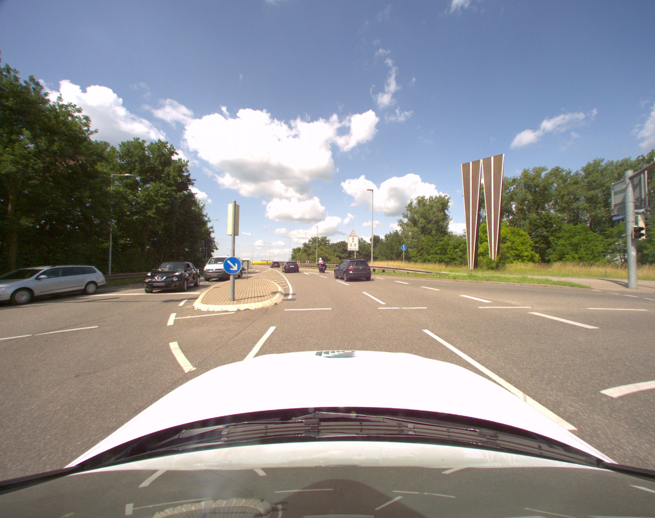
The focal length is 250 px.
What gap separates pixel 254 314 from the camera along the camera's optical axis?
6.86m

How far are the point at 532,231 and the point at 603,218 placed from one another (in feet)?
72.0

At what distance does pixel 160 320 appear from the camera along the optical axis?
250 inches

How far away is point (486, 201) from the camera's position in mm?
25614

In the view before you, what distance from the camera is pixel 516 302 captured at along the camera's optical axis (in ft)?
26.1

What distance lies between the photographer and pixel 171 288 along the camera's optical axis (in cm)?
1195

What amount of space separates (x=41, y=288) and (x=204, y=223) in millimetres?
21362

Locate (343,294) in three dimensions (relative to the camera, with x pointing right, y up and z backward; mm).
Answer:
(466, -1559, -10440)

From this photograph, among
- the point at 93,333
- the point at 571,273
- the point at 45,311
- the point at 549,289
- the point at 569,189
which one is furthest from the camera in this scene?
the point at 569,189

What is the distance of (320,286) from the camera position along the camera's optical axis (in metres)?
13.5

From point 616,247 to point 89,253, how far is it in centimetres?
7984

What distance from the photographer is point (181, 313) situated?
7.10 meters

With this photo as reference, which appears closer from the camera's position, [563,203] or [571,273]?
[571,273]

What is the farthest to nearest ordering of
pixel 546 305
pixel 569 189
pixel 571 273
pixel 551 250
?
pixel 569 189 > pixel 551 250 > pixel 571 273 > pixel 546 305

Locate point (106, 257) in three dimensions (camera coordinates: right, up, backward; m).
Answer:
(-20.18, -0.03, -21.90)

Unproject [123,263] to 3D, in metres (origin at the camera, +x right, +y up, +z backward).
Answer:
(-19.58, -0.52, -22.98)

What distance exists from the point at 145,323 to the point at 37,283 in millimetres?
8364

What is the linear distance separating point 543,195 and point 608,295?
74.1 m

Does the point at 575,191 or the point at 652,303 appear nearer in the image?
the point at 652,303

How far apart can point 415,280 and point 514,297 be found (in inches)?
269

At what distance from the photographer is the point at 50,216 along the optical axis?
59.1 feet

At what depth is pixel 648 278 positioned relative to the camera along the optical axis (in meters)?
15.8

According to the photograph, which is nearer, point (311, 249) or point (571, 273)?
point (571, 273)
